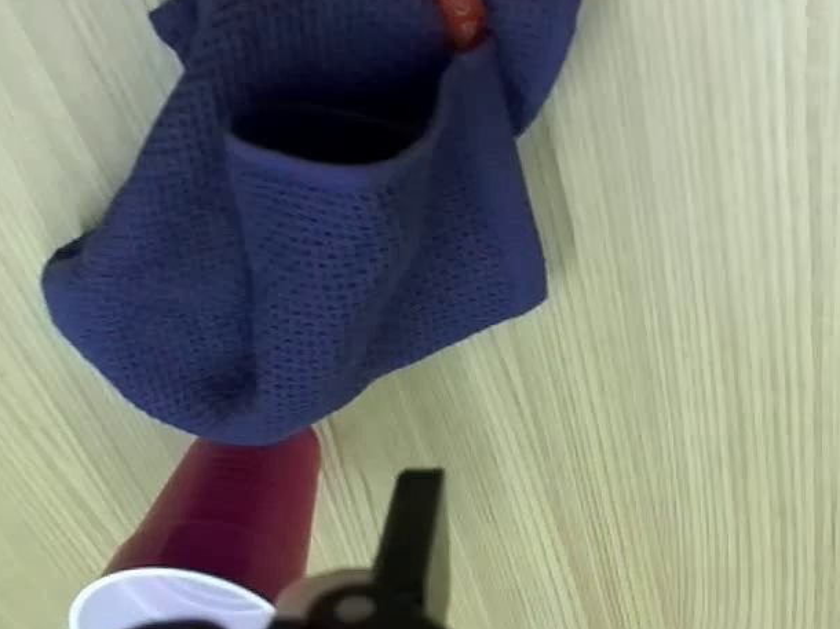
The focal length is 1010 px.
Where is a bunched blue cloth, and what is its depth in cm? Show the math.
Position in the image: (314, 264)
Edges: (143, 145), (536, 230)
Size in the image = sqrt((536 - 143)**2 + (230 - 145)**2) = 402 px
Physical size ~ 14.0 cm
Distance = focal length * physical size / size in the image = 1010 * 14.0 / 402 = 35.2 cm
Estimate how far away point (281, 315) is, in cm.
33.8
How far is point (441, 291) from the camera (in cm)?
38.6
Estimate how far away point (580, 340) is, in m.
0.443
